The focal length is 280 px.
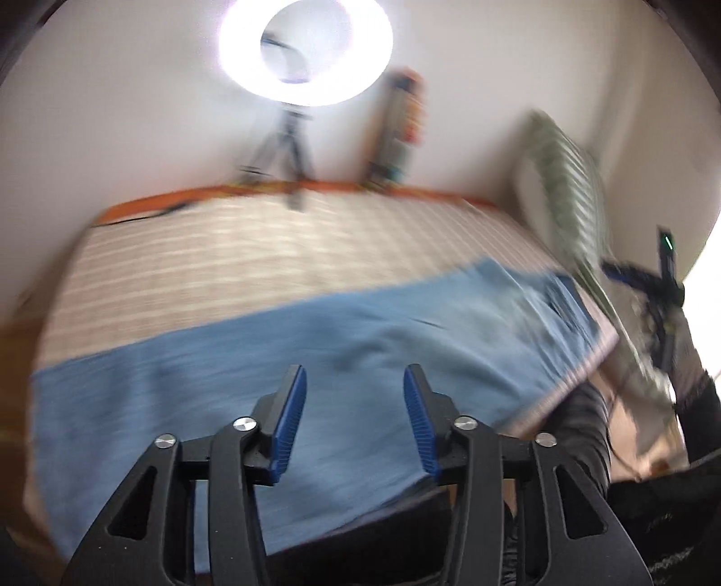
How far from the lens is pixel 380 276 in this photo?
406 millimetres

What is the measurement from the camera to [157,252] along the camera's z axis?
0.341 metres

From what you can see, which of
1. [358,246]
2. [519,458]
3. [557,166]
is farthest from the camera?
[557,166]

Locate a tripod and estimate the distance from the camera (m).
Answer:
(299, 153), 0.539 m

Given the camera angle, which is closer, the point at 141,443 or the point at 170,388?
the point at 141,443

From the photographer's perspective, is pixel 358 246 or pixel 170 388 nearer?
pixel 170 388

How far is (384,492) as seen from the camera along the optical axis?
19.6cm

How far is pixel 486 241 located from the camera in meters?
0.606

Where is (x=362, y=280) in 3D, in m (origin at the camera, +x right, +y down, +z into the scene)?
(0.010, -0.025, 0.388)

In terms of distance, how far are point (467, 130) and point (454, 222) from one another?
314 millimetres

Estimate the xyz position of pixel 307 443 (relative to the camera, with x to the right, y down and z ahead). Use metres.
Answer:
(-0.043, 0.127, 0.217)

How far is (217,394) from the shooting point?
0.227 metres

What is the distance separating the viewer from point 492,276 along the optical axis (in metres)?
0.462

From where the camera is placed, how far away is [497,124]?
0.656 meters

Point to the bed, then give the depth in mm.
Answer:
[216, 257], 359 mm

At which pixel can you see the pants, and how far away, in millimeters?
(252, 361), 264 millimeters

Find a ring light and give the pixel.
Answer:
(307,49)

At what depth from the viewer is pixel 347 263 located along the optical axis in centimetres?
40.9

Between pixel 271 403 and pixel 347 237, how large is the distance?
402 millimetres

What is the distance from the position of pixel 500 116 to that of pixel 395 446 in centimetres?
90.8

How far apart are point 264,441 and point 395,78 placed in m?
0.663
